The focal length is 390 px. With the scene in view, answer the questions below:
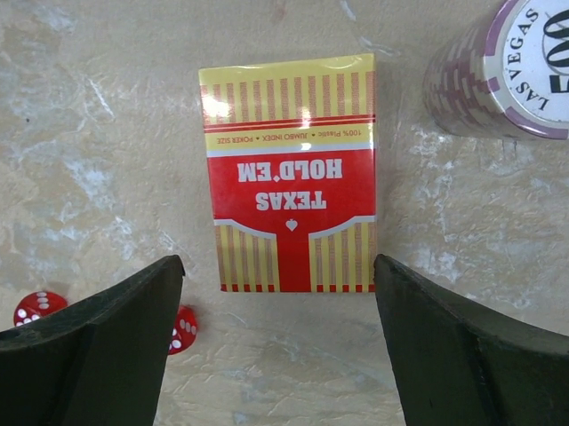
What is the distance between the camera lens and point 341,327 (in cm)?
18.3

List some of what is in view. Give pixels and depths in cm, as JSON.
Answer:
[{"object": "card box", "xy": [288, 173], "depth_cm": 14.8}]

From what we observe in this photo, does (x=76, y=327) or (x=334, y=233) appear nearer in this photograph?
(x=76, y=327)

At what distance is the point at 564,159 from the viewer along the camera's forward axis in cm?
15.3

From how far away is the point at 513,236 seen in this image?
16.3cm

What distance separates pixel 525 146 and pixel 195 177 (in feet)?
0.459

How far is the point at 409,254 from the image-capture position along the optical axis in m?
0.171

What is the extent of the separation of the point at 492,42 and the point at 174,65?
0.126m

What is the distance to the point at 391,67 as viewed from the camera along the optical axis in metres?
0.155

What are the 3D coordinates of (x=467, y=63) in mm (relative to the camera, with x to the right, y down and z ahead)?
(48, -39, 101)

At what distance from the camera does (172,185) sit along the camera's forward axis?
18.0 centimetres

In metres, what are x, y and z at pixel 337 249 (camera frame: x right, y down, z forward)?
(0.021, 0.015, 0.152)

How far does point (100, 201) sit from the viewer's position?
0.612 ft

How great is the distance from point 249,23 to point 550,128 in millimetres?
118

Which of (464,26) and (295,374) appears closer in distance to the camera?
(464,26)

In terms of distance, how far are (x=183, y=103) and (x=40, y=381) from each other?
0.440 feet

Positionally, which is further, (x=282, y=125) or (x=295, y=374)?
(x=295, y=374)

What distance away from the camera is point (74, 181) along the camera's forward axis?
0.612ft
